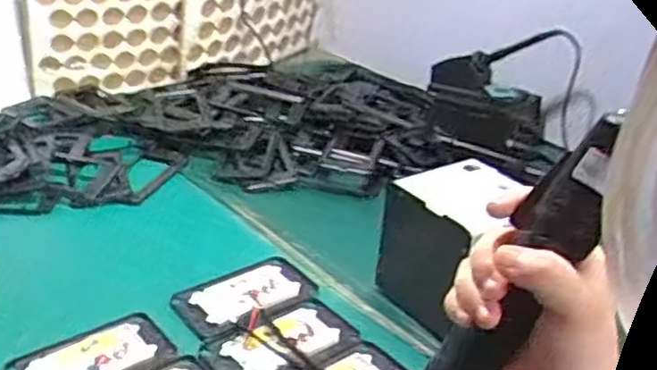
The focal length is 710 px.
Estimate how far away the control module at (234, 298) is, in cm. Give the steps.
Edge pixels: (182, 321), (303, 274)
Actual span ≈ 14.6 cm
Apparent span = √((303 - 182)² + (321 - 274)²) = 130 px
Distance from the camera = focal length × actual span / apparent span = 710 × 14.6 / 130 = 79.7 cm
